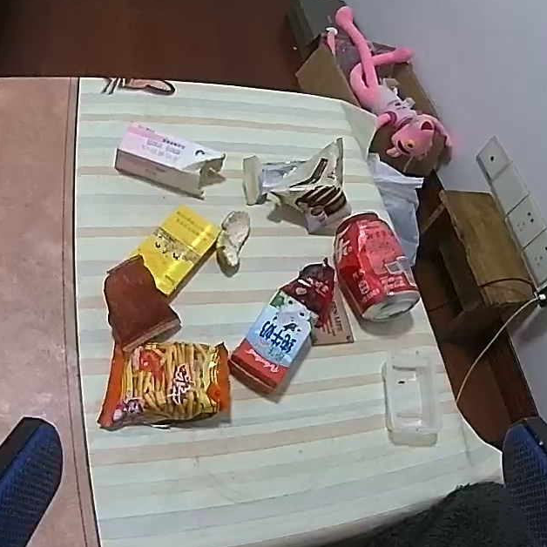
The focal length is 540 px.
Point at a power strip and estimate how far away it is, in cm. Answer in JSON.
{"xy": [530, 219], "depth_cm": 106.3}
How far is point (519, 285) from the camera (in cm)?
102.6
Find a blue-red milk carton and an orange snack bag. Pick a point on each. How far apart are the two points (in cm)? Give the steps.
Blue-red milk carton: at (274, 341), depth ≈ 48.5 cm
Orange snack bag: at (165, 382), depth ≈ 44.3 cm
Gap across the image ≈ 9.8 cm
Depth gap = 48.5 - 44.3 = 4.2 cm
Distance = √(gap across the image² + depth gap²) = √(9.8² + 4.2²) = 10.7 cm
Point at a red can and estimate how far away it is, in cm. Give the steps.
Position in the image: (373, 265)
Edges: (352, 215), (389, 318)
Span in the image = √((389 - 352)² + (318 - 215)²) = 109 px
True span ≈ 11.8 cm
Distance = focal length × true span / span in the image = 540 × 11.8 / 109 = 58.5 cm
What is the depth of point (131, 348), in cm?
45.3
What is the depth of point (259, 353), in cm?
47.5
